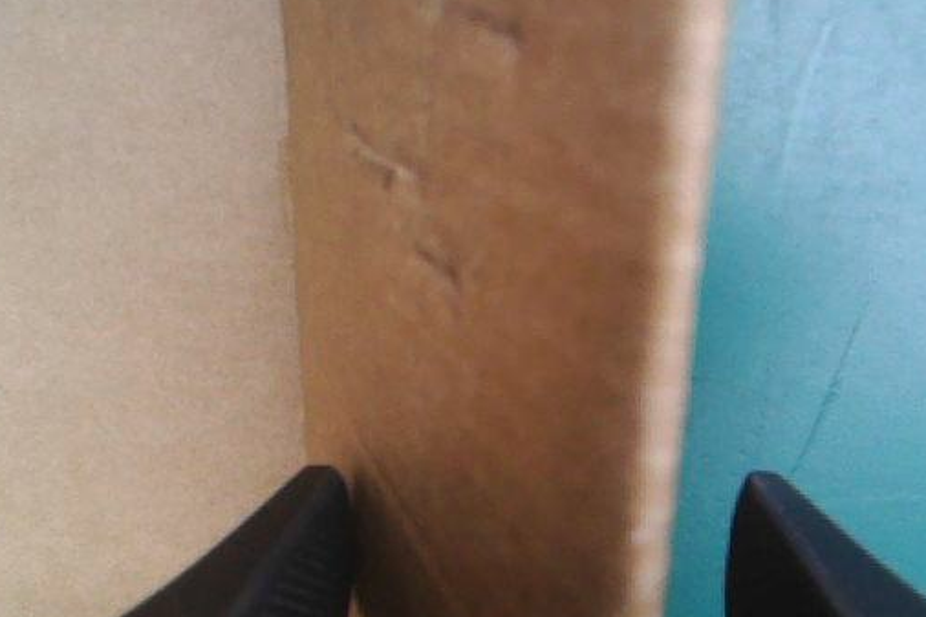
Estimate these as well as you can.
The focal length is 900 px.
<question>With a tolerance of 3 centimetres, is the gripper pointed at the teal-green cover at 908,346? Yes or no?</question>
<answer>no</answer>
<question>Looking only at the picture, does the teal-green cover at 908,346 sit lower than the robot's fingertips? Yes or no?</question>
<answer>no</answer>
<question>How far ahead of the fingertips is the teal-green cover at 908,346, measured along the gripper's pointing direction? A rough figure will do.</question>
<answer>5 centimetres</answer>
